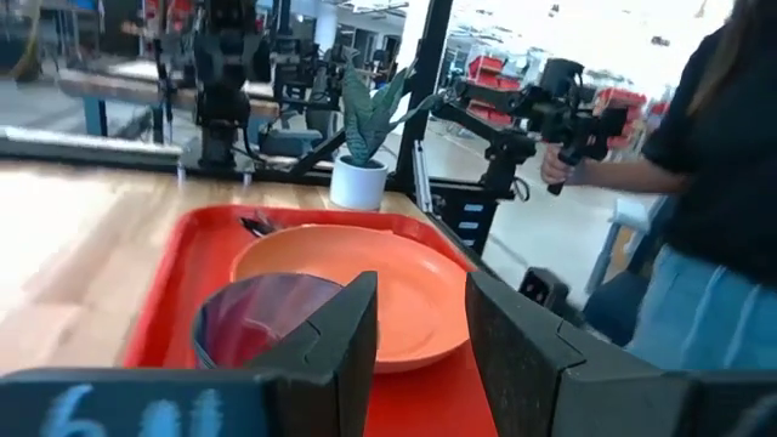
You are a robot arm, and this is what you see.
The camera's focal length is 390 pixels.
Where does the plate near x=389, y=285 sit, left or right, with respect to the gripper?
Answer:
Left for the plate near x=389, y=285.
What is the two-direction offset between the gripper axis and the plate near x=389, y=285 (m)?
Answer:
Shift 0.014 m to the left and 0.171 m down.
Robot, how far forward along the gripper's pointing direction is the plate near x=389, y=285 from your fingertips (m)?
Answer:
About 0.310 m.
